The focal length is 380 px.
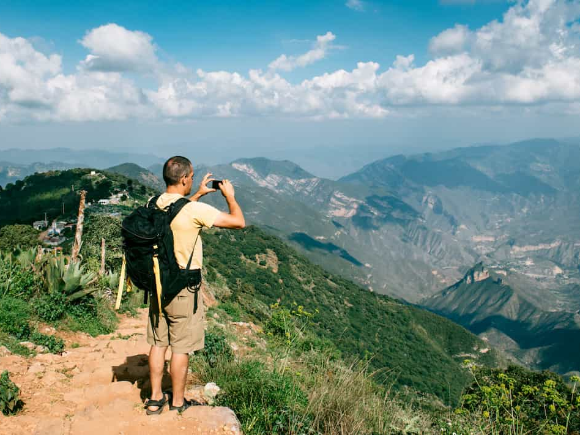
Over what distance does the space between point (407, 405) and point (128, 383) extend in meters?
3.07

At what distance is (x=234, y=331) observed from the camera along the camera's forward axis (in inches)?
332

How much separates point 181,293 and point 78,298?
179 inches

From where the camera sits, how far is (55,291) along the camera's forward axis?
6527 millimetres

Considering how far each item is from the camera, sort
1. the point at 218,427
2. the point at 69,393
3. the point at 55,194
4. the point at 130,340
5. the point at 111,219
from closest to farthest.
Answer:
1. the point at 218,427
2. the point at 69,393
3. the point at 130,340
4. the point at 111,219
5. the point at 55,194

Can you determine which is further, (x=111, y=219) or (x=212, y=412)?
(x=111, y=219)

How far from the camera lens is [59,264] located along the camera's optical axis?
22.7ft

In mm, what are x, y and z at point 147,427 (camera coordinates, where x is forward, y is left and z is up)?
(3139, 1171, -1736)

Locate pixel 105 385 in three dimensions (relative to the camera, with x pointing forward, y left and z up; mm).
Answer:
(4063, 1960, -1792)

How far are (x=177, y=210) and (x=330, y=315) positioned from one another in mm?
51984

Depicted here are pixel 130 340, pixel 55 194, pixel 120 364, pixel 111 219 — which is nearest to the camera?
pixel 120 364

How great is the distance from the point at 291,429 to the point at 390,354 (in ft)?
181

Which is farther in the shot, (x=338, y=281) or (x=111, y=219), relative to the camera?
(x=338, y=281)

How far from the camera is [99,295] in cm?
746

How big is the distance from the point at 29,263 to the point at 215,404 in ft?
18.2

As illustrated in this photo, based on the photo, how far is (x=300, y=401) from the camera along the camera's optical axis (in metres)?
3.64

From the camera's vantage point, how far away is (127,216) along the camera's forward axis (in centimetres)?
333

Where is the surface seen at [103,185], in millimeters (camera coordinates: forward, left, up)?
(64404, 31475, 5433)

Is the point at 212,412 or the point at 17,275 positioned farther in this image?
the point at 17,275

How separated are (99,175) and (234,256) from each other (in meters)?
36.8

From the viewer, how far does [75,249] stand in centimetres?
845

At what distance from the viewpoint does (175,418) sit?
323 centimetres

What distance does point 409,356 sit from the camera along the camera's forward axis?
185 feet
